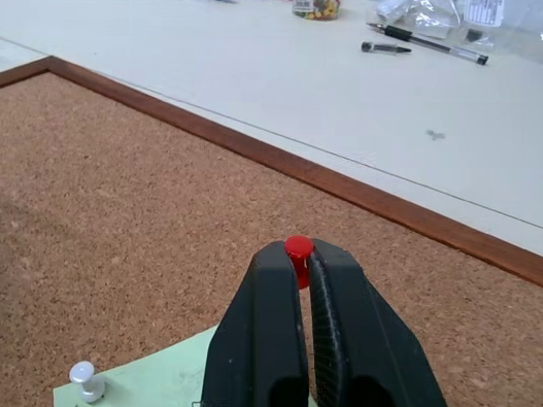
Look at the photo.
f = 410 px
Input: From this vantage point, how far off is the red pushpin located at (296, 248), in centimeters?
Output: 9.6 centimeters.
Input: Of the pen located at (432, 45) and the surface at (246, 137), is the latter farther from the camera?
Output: No
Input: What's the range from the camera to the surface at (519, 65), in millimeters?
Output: Its depth is about 456 millimeters.
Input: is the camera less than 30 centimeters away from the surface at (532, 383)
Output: Yes
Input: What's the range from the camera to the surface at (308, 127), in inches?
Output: About 12.0 inches from the camera.
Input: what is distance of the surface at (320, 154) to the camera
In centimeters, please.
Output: I'd estimate 28.0 centimeters.
